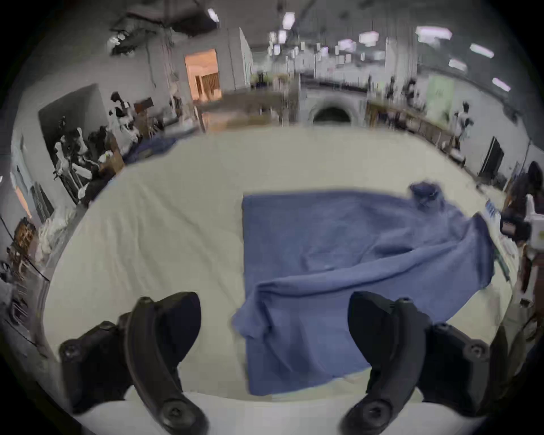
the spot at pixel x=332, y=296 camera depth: 0.189 metres.
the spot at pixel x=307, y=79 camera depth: 0.861 metres.
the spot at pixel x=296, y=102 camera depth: 1.016 metres.
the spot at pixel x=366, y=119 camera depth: 1.090 metres.
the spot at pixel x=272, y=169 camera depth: 0.426 metres.
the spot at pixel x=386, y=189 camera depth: 0.357 metres.
